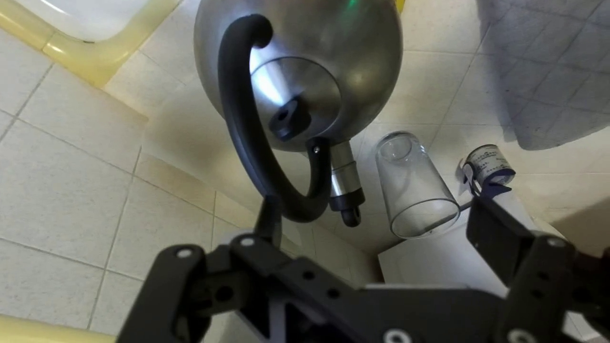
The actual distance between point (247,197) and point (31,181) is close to 25.8 centimeters.
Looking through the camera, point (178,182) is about 41.8 centimeters away.
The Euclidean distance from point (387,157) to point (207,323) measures 40.5 centimeters.
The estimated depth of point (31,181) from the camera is 28.7 centimeters.
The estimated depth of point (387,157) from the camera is 48.4 centimeters.
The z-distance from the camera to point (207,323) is 11.2 centimeters.
